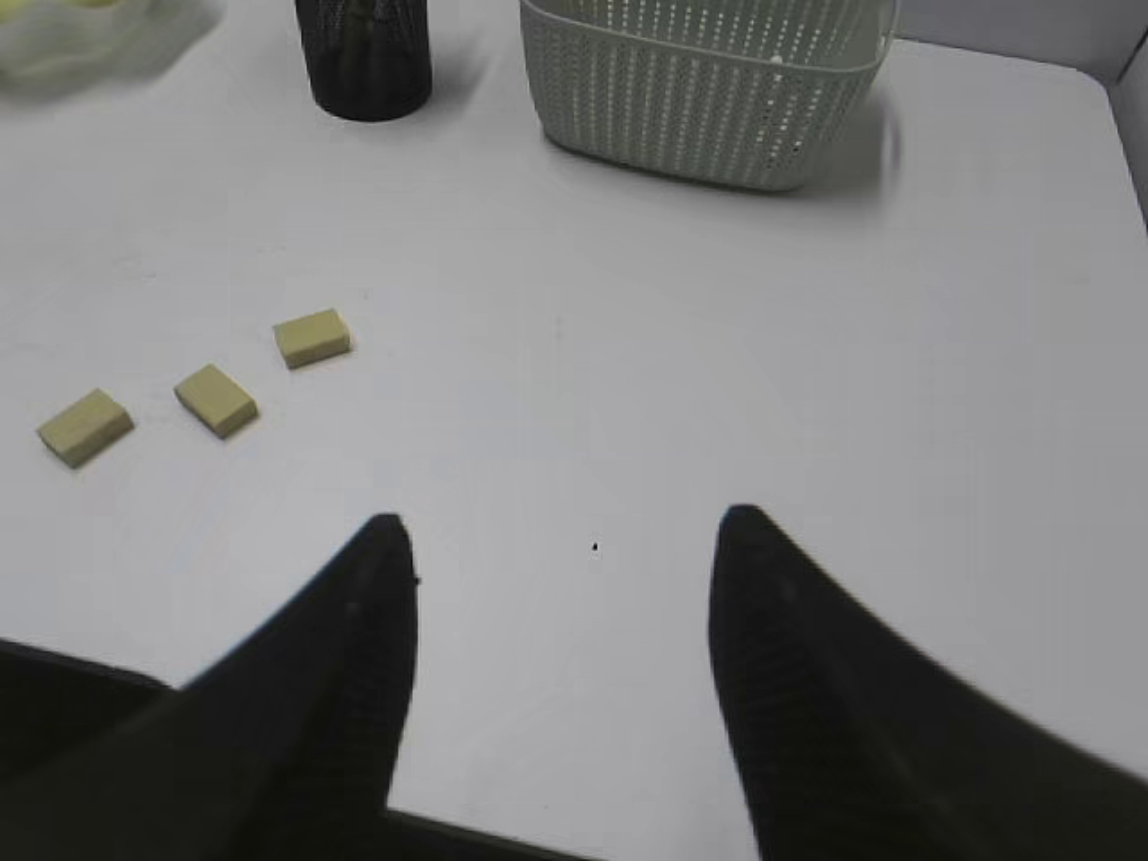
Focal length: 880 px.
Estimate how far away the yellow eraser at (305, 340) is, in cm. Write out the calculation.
True size ≈ 3.2 cm
Opposite edges: (280, 348), (347, 328)
Size in pixels = √((347 - 280)² + (348 - 328)²) = 70 px
Depth = focal length × true size / size in pixels = 880 × 3.2 / 70 = 40.2 cm
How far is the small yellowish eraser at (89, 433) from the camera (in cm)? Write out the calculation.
True size ≈ 2.2 cm
Opposite edges: (71, 407), (100, 448)
Size in pixels = √((100 - 71)² + (448 - 407)²) = 50 px
Depth = focal length × true size / size in pixels = 880 × 2.2 / 50 = 38.7 cm
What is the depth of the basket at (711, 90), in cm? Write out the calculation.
True size ≈ 18.1 cm
Opposite edges: (531, 95), (863, 95)
Size in pixels = 863 - 531 = 332 px
Depth = focal length × true size / size in pixels = 880 × 18.1 / 332 = 48.0 cm
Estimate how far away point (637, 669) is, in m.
0.335
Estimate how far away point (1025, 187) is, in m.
0.530
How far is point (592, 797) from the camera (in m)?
0.307
